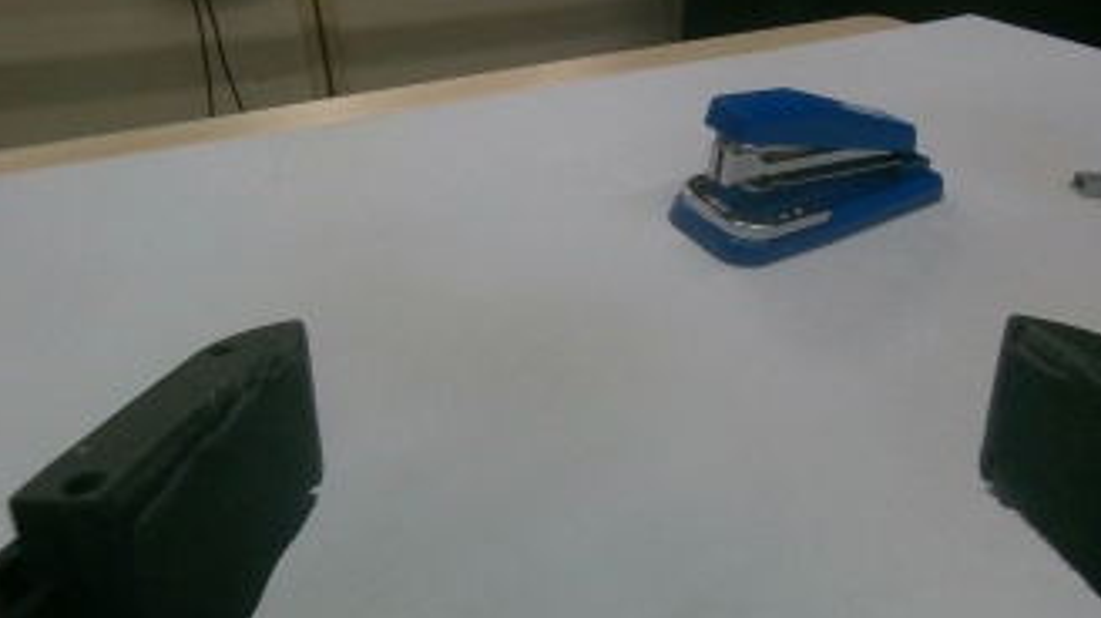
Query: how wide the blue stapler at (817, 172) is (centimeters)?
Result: Around 6.6 cm across.
